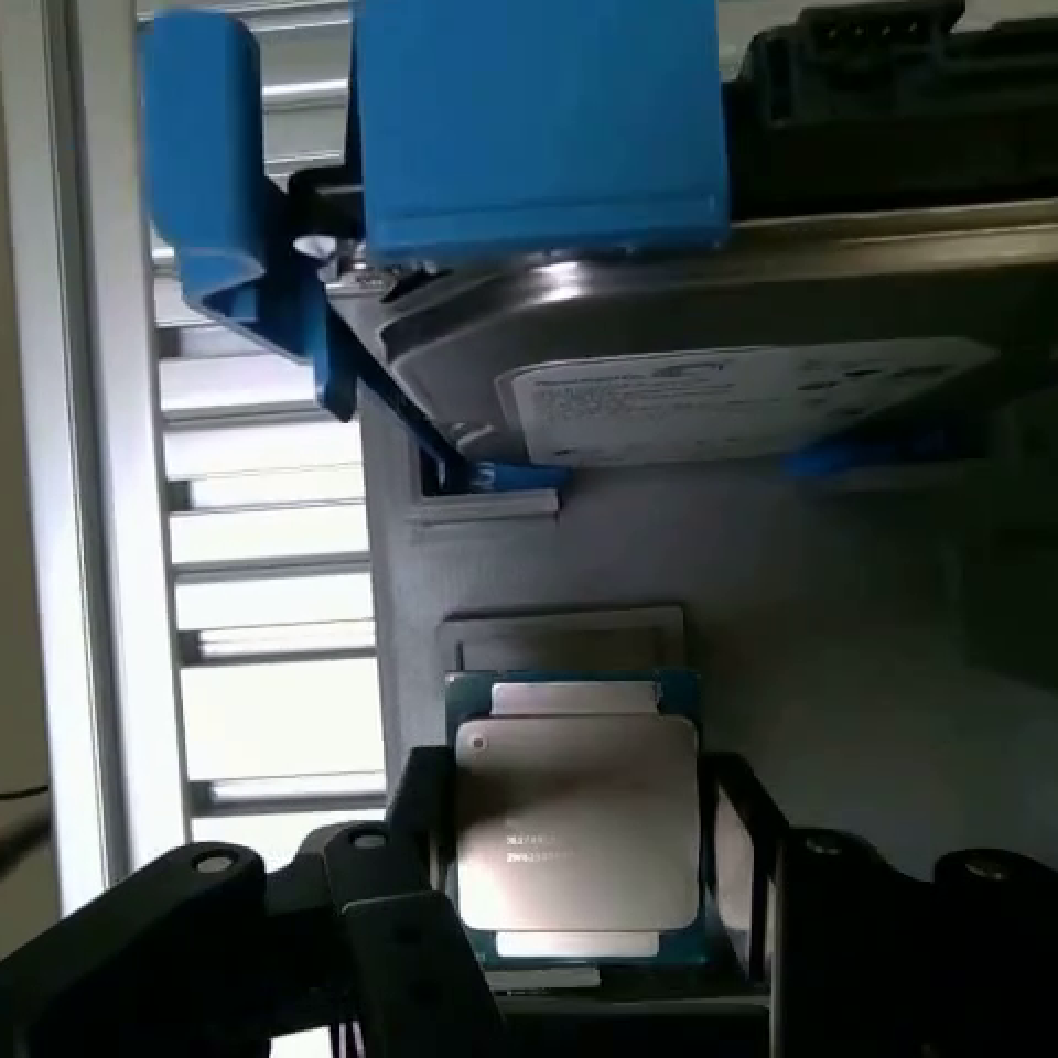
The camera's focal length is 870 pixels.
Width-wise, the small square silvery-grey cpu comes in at 3.8 cm.
